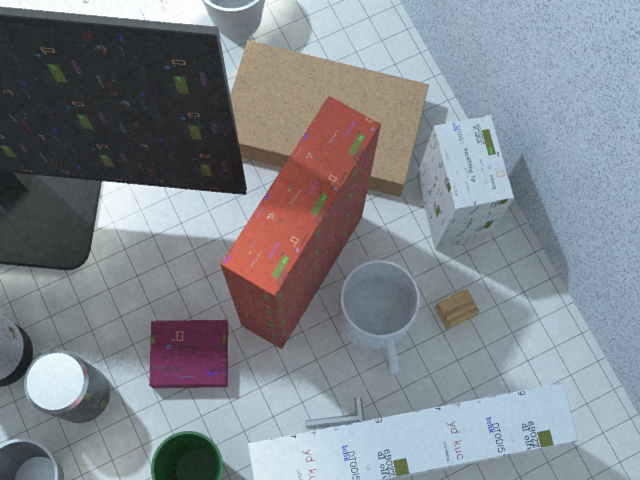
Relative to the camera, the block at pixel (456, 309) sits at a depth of 108.5cm.
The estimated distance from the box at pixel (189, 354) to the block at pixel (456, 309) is 31.0cm.
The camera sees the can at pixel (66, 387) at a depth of 96.6cm.
